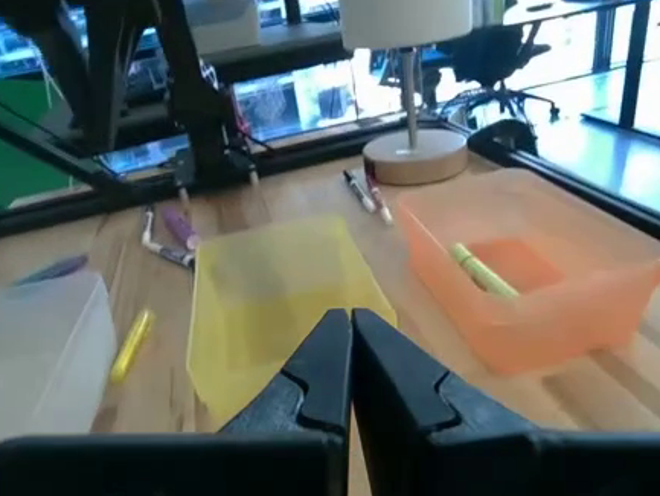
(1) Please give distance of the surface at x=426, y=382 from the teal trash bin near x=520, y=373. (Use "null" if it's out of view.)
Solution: null
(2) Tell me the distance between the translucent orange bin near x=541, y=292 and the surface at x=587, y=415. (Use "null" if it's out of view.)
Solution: around 7.7cm
